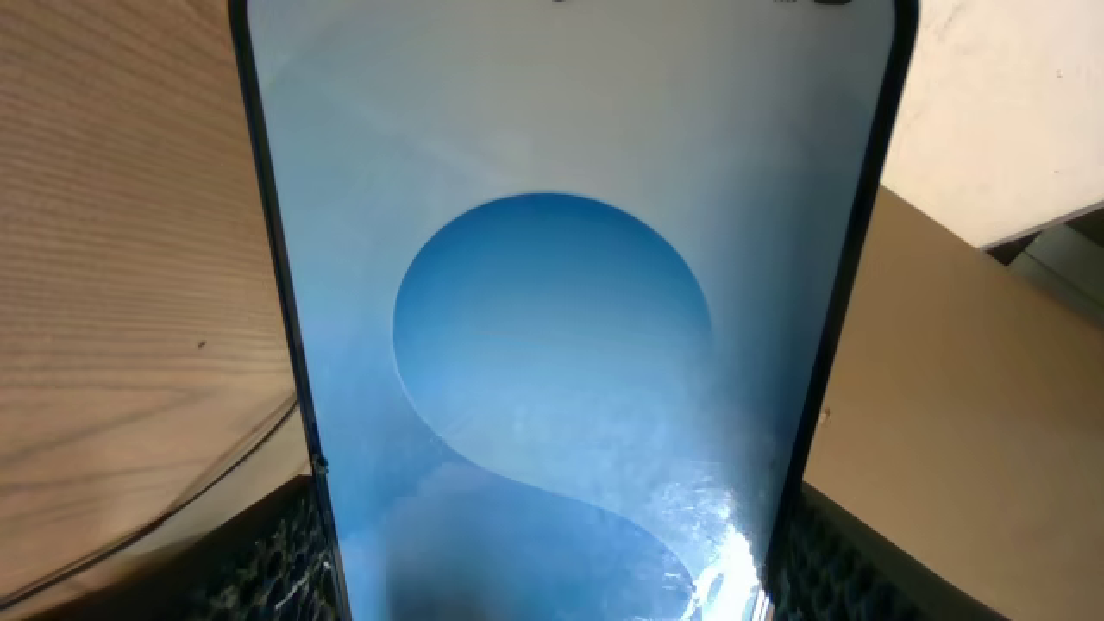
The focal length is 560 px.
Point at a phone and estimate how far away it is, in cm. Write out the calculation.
Position in the image: (570, 175)
Edge pixels: (285, 310), (844, 310)
Size in the image = 844 - 285 = 559 px
Actual size ~ 7.6 cm
Distance from the camera = focal length * actual size / size in the image = 560 * 7.6 / 559 = 7.6 cm
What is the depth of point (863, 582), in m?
0.07
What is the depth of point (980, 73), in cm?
48.3
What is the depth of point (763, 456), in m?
0.08
